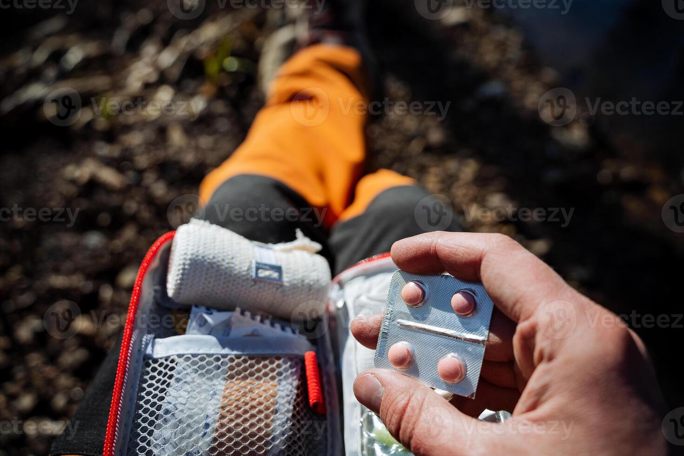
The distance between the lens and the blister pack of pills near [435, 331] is 26.1 cm.
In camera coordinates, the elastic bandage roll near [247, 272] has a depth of 30.9 cm.
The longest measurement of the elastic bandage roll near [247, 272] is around 8.7 cm.
